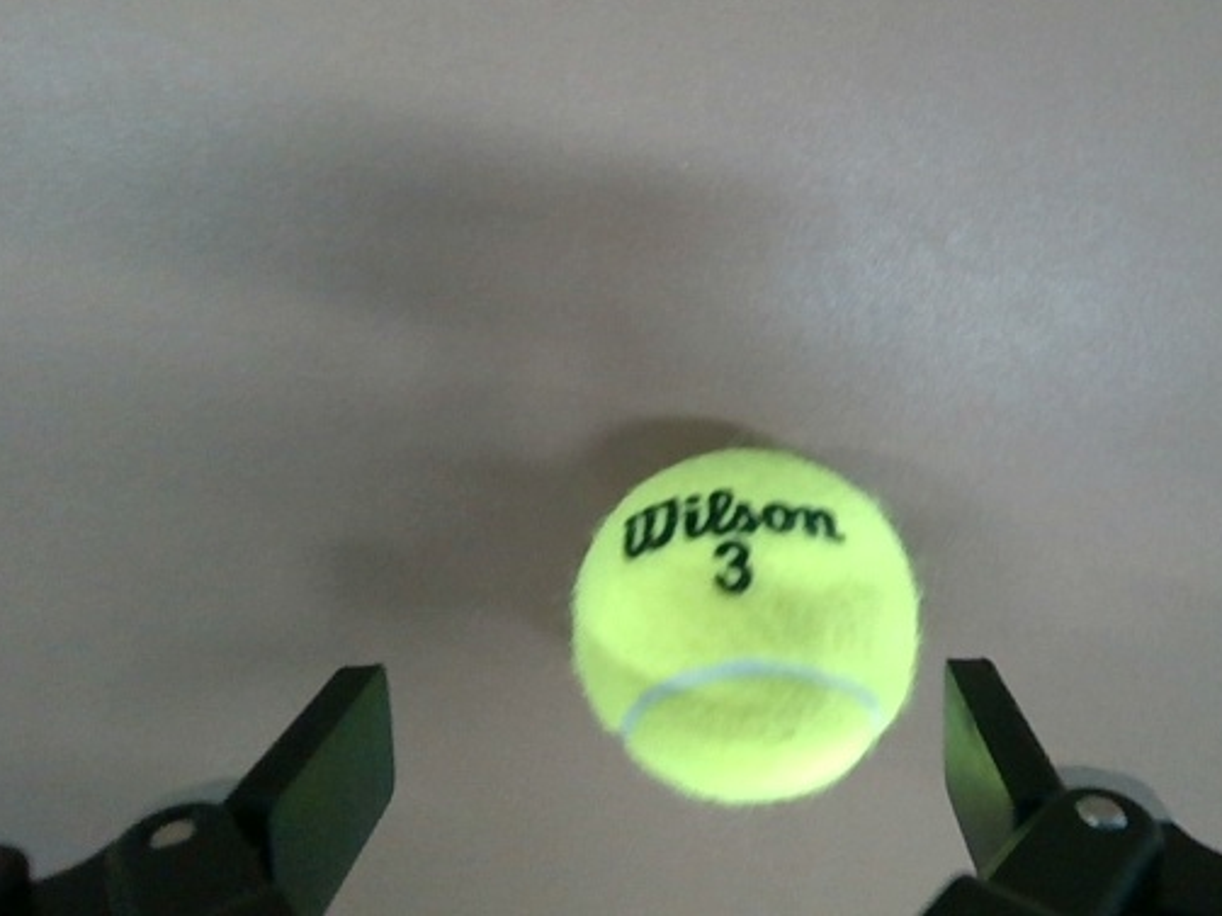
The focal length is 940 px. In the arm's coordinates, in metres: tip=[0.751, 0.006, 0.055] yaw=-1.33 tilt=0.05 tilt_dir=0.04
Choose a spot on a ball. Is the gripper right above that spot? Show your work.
Ball: at (749, 589)
Going straight down, the gripper lands at: (668, 678)
Error right in the image: about 0.014 m
Error up in the image: about 0.016 m
Image right, in the arm's axes = (cos(yaw), sin(yaw)) = (cos(-1.33), sin(-1.33)) = (0.238, -0.971)
Image up, in the arm's axes = (-sin(yaw), cos(yaw)) = (0.971, 0.238)
Move = error right * image right + error up * image up = 0.014 * (0.238, -0.971) + 0.016 * (0.971, 0.238) = (0.019, -0.010) m
Goal = tip + move = (0.751, 0.006) + (0.019, -0.010) = (0.770, -0.004) m
Length of the move = sqrt(0.019^2 + (-0.010)^2) = 0.021 m
Lined up (within 0.02 m)? 0.021 >= 0.02, so no
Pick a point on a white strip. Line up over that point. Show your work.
White strip: at (754, 666)
Going straight down, the gripper lands at: (668, 678)
Error right in the image: about 0.014 m
Error up in the image: about 0.004 m
Image right, in the arm's axes = (cos(yaw), sin(yaw)) = (cos(-1.33), sin(-1.33)) = (0.238, -0.971)
Image up, in the arm's axes = (-sin(yaw), cos(yaw)) = (0.971, 0.238)
Move = error right * image right + error up * image up = 0.014 * (0.238, -0.971) + 0.004 * (0.971, 0.238) = (0.007, -0.013) m
Goal = tip + move = (0.751, 0.006) + (0.007, -0.013) = (0.758, -0.007) m
Length of the move = sqrt(0.007^2 + (-0.013)^2) = 0.015 m
Lined up already (within 0.02 m)? 0.015 < 0.02, so yes
